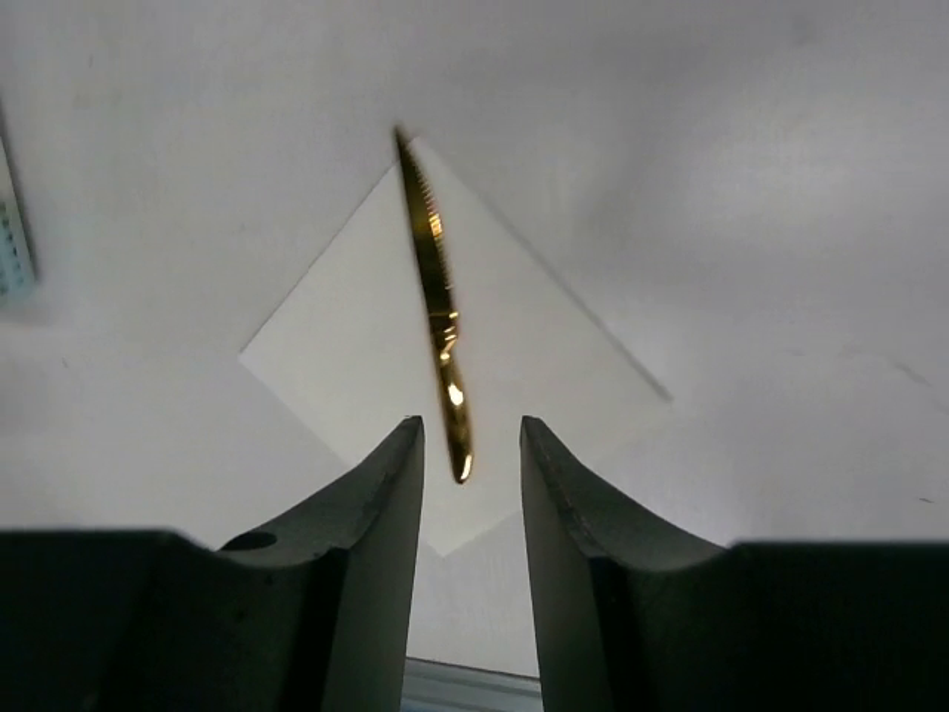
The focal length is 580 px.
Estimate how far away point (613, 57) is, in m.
0.26
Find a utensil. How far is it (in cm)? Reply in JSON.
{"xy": [438, 304], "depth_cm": 33.0}
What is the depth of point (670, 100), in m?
0.26
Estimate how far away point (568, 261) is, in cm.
29.8
